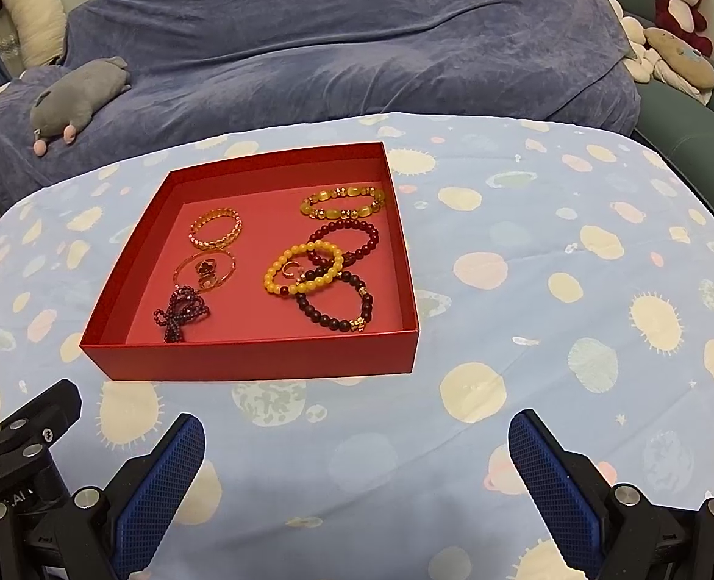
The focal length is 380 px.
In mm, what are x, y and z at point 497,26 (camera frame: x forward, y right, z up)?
(986, 468, 897)

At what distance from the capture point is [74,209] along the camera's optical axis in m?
0.46

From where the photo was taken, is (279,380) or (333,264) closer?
(279,380)

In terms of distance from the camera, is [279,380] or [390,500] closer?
[390,500]

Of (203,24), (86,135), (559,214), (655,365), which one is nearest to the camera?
(655,365)

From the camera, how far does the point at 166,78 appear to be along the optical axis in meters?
1.08

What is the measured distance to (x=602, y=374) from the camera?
0.24 m

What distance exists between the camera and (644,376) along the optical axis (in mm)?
229

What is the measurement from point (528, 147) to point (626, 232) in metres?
0.19

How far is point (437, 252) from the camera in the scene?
331 mm

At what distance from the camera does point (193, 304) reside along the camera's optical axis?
0.986 ft

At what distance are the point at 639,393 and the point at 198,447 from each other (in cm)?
29.1

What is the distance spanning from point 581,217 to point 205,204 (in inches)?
16.79

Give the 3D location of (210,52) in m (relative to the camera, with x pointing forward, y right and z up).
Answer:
(1.091, -0.520, 0.859)

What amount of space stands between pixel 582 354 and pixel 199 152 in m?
0.55

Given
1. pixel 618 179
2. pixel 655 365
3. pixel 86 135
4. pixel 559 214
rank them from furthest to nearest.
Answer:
pixel 86 135 → pixel 618 179 → pixel 559 214 → pixel 655 365

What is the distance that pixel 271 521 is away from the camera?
0.19 meters

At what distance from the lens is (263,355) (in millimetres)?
232

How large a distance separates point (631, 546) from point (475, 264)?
287mm

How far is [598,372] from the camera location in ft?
0.78

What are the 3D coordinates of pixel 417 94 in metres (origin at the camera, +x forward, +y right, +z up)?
(0.882, 0.157, 0.510)

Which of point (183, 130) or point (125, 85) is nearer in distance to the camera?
point (183, 130)

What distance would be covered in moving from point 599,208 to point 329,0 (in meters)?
1.17
